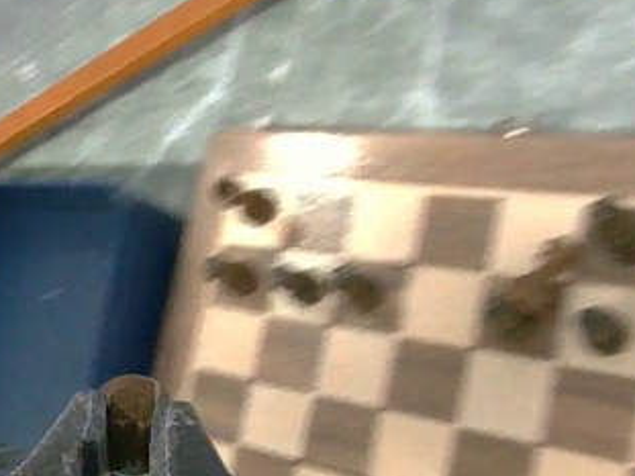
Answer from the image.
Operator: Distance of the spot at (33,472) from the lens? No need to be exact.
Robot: 10 centimetres
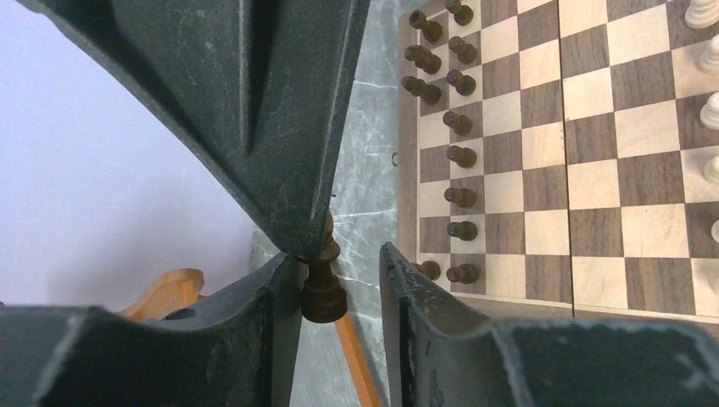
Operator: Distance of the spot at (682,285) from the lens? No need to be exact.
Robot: 20 centimetres
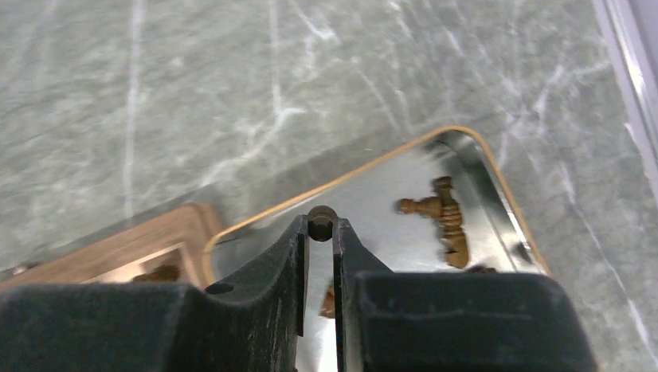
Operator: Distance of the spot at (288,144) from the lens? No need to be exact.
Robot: 27 centimetres
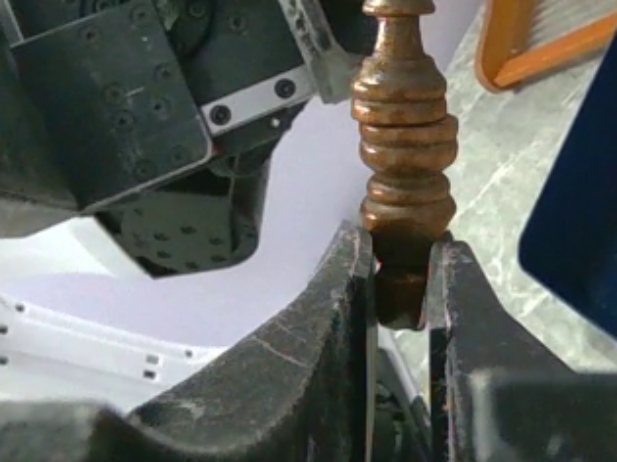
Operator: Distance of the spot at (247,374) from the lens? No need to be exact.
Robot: 9 centimetres
